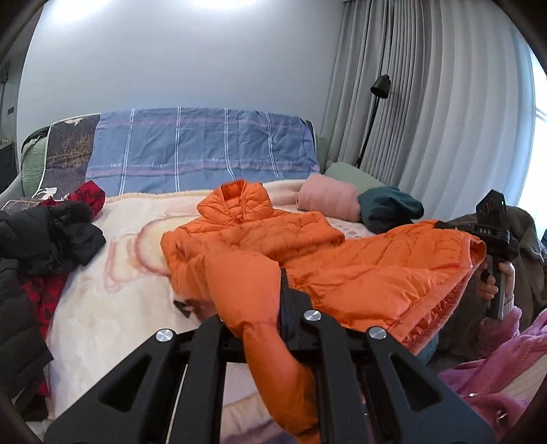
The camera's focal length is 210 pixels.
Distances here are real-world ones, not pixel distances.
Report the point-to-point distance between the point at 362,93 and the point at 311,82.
roughly 458 millimetres
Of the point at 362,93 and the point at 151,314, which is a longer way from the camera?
the point at 362,93
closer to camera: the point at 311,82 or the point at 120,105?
the point at 120,105
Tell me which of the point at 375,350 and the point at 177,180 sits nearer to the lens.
the point at 375,350
